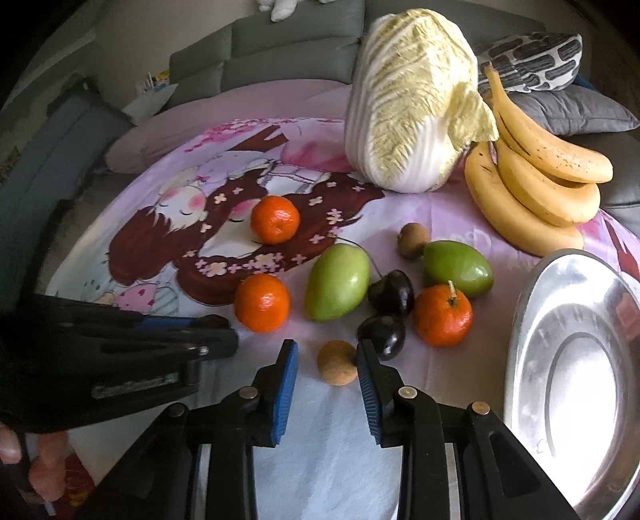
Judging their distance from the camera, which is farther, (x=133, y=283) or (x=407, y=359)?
(x=133, y=283)

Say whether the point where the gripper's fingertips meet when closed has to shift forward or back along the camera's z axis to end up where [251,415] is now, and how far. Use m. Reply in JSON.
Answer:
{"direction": "back", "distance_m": 0.060}

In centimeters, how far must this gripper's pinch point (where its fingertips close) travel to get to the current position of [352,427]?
4.7

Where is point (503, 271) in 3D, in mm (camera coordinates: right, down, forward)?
(144, -8, 160)

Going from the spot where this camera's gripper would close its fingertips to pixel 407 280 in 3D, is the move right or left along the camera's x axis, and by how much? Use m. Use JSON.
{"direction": "right", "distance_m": 0.051}

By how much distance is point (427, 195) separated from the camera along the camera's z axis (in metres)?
0.21

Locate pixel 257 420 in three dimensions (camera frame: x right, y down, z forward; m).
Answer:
(-0.022, 0.045, 0.068)

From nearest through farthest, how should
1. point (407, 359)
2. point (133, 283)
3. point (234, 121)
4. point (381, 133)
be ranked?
point (407, 359) < point (381, 133) < point (133, 283) < point (234, 121)

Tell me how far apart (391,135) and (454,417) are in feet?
0.62

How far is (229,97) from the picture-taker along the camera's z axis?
743mm

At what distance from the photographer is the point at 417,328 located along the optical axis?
136 millimetres

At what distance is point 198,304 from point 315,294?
10.0cm

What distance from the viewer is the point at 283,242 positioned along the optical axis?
0.20 metres

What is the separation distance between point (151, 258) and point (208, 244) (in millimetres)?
73

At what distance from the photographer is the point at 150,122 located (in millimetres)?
899

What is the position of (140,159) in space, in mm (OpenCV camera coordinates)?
(-851, -562, 795)

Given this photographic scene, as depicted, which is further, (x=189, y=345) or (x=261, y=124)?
(x=261, y=124)

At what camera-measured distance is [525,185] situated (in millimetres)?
141

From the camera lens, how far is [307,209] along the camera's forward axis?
223 millimetres

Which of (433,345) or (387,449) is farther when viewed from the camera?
(433,345)

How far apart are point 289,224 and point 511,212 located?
19.1 cm

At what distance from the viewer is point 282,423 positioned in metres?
0.07

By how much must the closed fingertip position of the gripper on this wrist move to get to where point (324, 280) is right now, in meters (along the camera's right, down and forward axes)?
(-0.001, -0.037, 0.017)

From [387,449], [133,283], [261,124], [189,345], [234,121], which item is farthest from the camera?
[234,121]

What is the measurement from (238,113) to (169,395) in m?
0.76

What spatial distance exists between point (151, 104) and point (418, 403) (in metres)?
1.97

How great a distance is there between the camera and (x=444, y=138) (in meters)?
0.15
